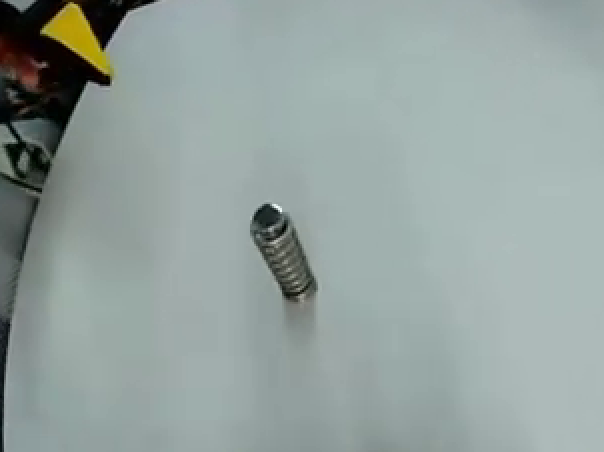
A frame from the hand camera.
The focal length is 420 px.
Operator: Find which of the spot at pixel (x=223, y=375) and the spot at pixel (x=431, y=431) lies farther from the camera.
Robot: spot at pixel (x=223, y=375)
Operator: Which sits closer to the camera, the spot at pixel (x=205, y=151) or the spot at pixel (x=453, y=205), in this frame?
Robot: spot at pixel (x=453, y=205)
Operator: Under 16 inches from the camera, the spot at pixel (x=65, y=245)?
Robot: yes
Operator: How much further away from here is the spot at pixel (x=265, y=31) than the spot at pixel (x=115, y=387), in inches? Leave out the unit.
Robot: 5.9
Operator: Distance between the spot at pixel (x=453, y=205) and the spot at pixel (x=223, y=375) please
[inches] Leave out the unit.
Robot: 5.5
